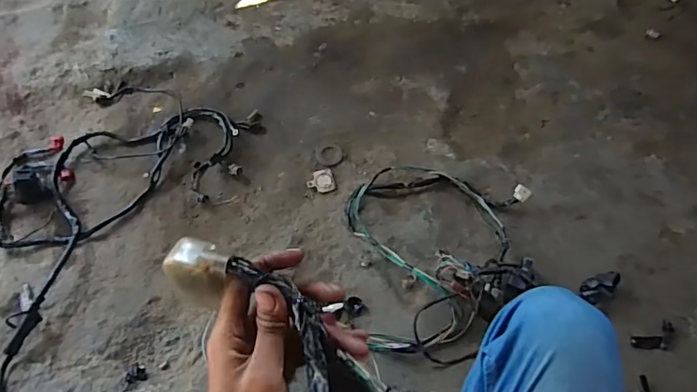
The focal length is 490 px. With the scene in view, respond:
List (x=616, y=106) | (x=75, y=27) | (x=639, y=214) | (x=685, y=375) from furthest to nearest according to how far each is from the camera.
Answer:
(x=75, y=27) → (x=616, y=106) → (x=639, y=214) → (x=685, y=375)

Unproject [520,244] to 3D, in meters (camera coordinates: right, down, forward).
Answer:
(0.308, 0.085, 0.898)

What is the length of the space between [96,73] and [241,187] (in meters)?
0.49

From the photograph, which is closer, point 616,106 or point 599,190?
point 599,190

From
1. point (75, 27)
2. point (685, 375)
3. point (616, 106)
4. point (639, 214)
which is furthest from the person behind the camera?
point (75, 27)

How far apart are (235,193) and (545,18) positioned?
0.84 m

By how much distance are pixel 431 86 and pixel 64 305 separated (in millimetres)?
855

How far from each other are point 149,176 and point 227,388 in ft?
2.47

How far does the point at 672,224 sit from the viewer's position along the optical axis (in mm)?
921

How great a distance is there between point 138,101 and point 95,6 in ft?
1.23

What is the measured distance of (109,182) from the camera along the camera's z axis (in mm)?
986

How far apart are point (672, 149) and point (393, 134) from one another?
561mm

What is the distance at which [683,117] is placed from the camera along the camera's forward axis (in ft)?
3.44

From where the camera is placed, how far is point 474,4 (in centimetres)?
120.8

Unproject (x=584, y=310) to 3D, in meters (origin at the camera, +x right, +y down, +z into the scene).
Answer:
(0.230, 0.112, 0.495)

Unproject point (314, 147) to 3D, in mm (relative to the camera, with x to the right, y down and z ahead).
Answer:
(-75, -102, 1013)

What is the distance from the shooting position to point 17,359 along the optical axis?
2.645 feet

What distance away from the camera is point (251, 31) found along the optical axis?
3.855ft

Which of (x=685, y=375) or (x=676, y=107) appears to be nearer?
(x=685, y=375)

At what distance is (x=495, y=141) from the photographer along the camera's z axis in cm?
102.8

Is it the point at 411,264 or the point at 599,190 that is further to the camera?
the point at 599,190

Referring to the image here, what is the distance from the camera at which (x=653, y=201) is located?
37.10 inches

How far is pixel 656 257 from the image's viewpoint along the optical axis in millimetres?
887
